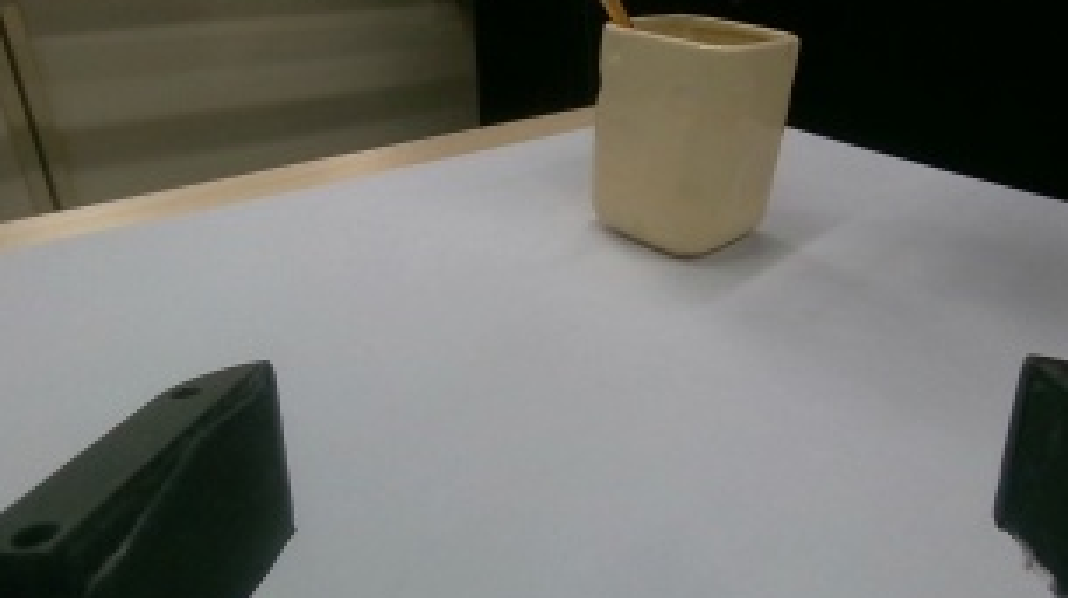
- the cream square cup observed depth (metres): 0.353
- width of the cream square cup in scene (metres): 0.096
